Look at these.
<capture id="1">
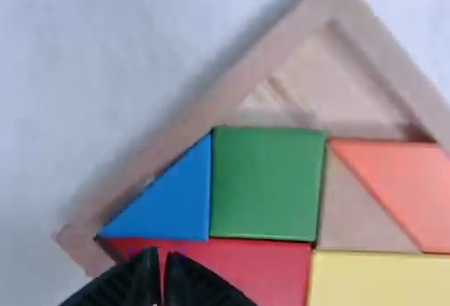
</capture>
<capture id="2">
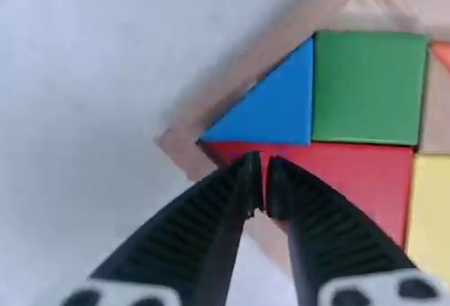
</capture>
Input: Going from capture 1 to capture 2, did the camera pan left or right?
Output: Left.
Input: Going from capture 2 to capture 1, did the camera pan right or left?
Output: Right.
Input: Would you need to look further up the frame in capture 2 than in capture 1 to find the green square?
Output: Yes.
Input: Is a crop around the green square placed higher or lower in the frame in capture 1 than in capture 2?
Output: Lower.
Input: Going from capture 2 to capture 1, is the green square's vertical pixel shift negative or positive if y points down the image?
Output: Positive.
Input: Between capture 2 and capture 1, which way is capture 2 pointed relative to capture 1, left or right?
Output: Left.
